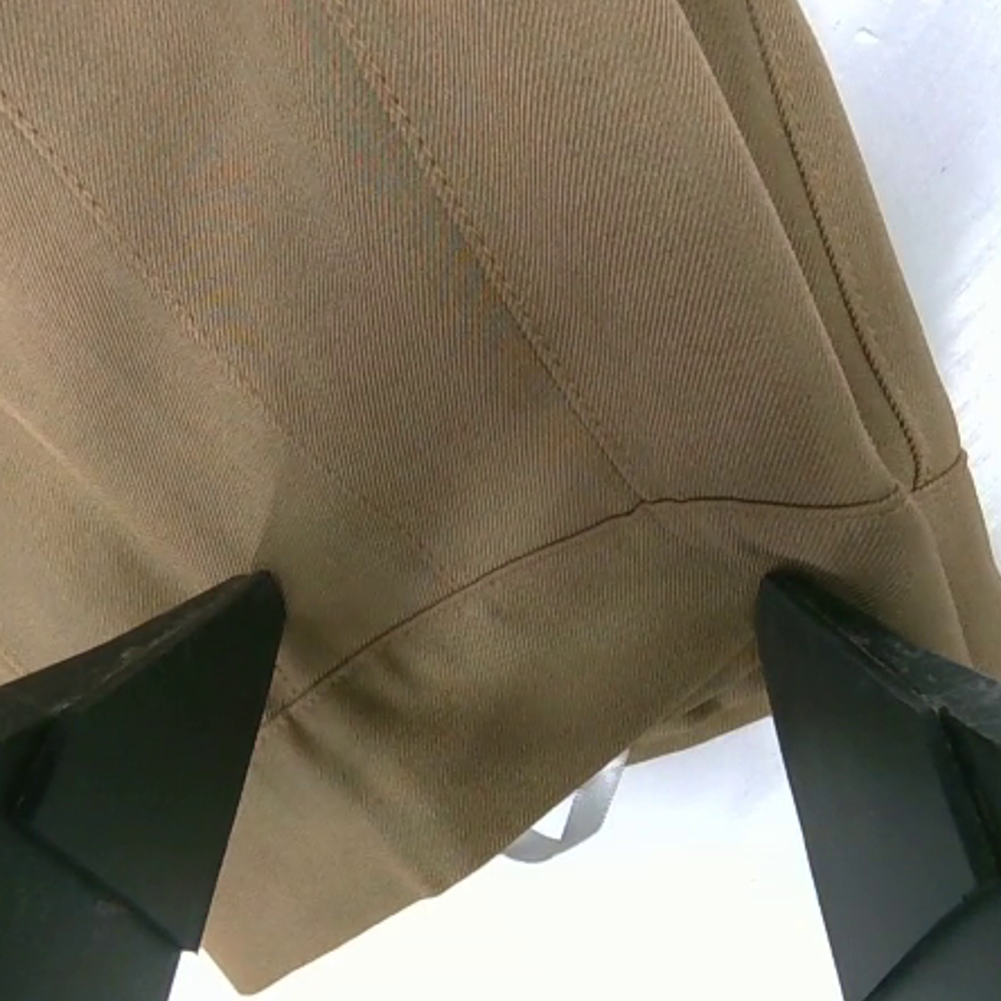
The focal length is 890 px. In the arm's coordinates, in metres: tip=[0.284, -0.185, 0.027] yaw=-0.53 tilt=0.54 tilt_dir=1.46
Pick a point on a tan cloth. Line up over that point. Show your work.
Tan cloth: pixel (445, 285)
Going straight down, the gripper lands at: (515, 591)
Error right in the picture ~ -0.006 m
Error up in the picture ~ 0.052 m
Picture right, in the arm's axes = (cos(yaw), sin(yaw)) = (cos(-0.53), sin(-0.53)) = (0.863, -0.506)
Picture up, in the arm's axes = (-sin(yaw), cos(yaw)) = (0.506, 0.863)
Move = error right * picture right + error up * picture up = -0.006 * (0.863, -0.506) + 0.052 * (0.506, 0.863) = (0.021, 0.048) m
Target = tip + move = (0.284, -0.185) + (0.021, 0.048) = (0.305, -0.137) m
Length of the move = sqrt(0.021**2 + 0.048**2) = 0.052 m
Lined up already (within 0.02 m)? 0.052 >= 0.02, so no
